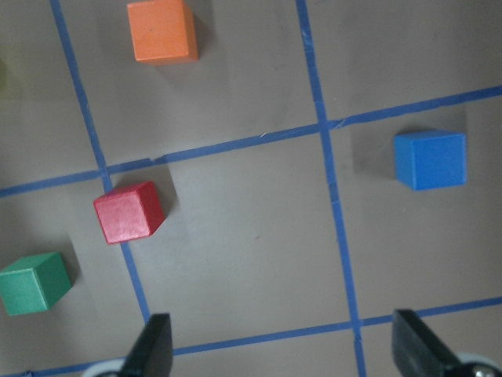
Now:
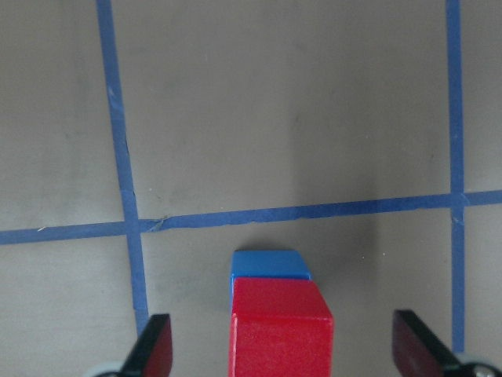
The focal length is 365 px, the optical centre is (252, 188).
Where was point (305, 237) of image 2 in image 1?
[444, 119]
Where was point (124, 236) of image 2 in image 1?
[318, 134]
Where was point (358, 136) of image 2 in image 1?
[479, 41]
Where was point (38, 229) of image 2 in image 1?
[261, 135]
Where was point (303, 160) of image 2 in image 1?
[440, 64]
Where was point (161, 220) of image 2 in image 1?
[343, 119]
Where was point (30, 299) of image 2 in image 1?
[257, 184]
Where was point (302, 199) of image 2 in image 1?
[441, 92]
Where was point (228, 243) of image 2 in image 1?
[390, 130]
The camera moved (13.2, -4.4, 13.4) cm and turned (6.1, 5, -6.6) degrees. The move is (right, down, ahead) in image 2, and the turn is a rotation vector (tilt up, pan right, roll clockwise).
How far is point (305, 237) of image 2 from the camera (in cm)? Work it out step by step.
In image 1: (444, 119)
Lens distortion: small
Without the rotation = (444, 119) rotated by (-6.1, -5, 6.6) degrees = (407, 180)
Parallax in x = 407 - 305 = 102 px
Pixels from centre = 407 - 252 = 155 px
Depth = (focal length * move right - pixels from centre * move ahead) / parallax = (365 * 13.2 - 155 * 13.4) / 102 = (4818 - 2077) / 102 = 2741 / 102 = 26.9 cm
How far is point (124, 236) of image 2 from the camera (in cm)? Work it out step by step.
In image 1: (318, 134)
Lens distortion: small
Without the rotation = (318, 134) rotated by (-6.1, -5, 6.6) degrees = (289, 180)
Parallax in x = 289 - 124 = 165 px
Pixels from centre = 289 - 252 = 37 px
Depth = (focal length * move right - pixels from centre * move ahead) / parallax = (365 * 13.2 - 37 * 13.4) / 165 = (4818 - 495.8) / 165 = 4322.2 / 165 = 26.2 cm
